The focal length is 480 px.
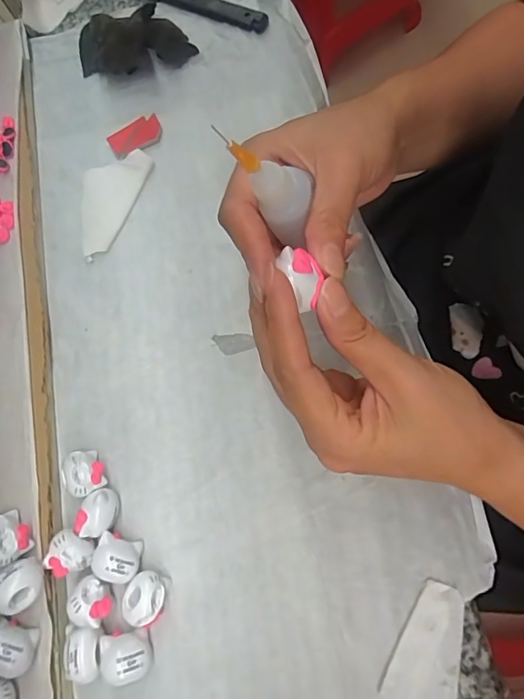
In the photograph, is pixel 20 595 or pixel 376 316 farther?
pixel 376 316

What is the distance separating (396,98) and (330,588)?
25.3 cm

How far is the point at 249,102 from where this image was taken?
0.335m

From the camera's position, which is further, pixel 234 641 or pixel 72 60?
pixel 72 60

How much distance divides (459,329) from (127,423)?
223 millimetres

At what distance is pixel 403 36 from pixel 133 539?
1434mm

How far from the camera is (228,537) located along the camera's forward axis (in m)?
0.283

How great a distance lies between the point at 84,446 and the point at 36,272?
11.7 centimetres

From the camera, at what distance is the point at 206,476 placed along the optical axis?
0.288 metres

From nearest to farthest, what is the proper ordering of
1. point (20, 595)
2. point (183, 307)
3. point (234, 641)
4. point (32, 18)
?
point (20, 595) < point (234, 641) < point (183, 307) < point (32, 18)

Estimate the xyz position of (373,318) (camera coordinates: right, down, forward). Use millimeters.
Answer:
(67, -21, 303)

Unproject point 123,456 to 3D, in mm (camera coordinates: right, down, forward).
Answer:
(-84, 62, 293)

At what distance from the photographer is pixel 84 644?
0.262 m

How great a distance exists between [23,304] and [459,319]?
288 mm

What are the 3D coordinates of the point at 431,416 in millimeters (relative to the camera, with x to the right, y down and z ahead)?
(63, 24, 193)

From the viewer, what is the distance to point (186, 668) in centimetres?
27.4

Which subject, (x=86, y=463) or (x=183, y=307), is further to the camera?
(x=183, y=307)

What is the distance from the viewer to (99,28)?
0.316 metres

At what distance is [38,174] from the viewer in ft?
1.054

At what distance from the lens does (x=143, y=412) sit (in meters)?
0.297

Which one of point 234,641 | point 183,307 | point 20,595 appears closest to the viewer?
point 20,595

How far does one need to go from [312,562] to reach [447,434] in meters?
0.124

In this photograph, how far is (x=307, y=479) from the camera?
0.933 feet
